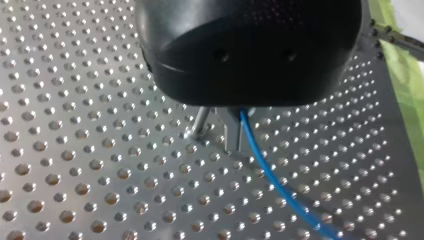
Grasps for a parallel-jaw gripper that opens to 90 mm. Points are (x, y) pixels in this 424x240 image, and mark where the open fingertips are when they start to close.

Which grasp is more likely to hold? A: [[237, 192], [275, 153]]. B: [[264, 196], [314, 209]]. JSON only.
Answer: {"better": "A", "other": "slips"}

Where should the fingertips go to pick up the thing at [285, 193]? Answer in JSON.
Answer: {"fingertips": [[256, 189], [276, 161]]}

